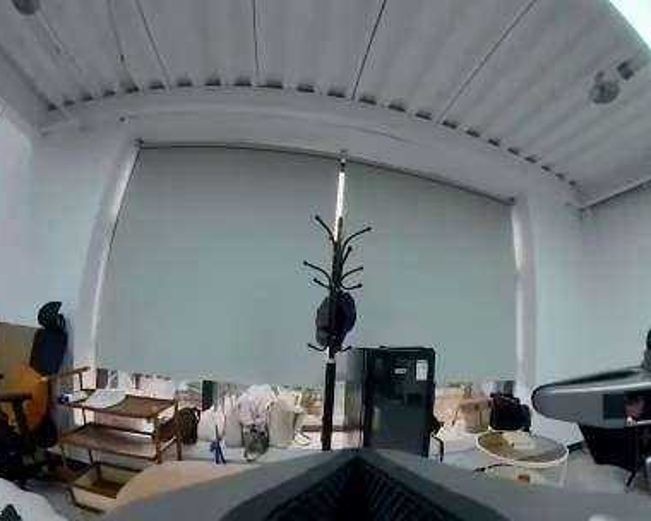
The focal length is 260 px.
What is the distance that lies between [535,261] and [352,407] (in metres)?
2.142

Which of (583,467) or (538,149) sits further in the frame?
(538,149)

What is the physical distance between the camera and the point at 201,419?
1.351 metres

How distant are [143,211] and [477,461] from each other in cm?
329.9

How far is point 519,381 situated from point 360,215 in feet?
6.905

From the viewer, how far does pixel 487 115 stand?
1916 millimetres

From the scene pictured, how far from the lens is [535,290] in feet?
6.301

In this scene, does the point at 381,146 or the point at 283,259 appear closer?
the point at 283,259

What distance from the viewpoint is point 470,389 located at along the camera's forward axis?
1.830 meters

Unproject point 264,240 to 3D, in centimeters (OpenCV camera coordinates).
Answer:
(-44.7, -15.1, 194.6)

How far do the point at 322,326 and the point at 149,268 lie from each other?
1.397 meters

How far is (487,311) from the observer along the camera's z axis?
200.1 cm

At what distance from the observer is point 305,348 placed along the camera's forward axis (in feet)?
5.710

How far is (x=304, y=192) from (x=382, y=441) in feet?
5.998

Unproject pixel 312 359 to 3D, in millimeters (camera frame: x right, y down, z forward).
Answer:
(-102, 684, 1722)

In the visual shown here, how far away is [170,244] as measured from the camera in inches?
73.11

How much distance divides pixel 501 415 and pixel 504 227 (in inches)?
72.35

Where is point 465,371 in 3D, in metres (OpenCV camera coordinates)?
(1.159, 0.882, 1.804)

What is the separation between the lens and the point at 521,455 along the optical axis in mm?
990

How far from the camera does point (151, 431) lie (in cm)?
126.2

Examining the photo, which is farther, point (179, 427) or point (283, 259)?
point (283, 259)
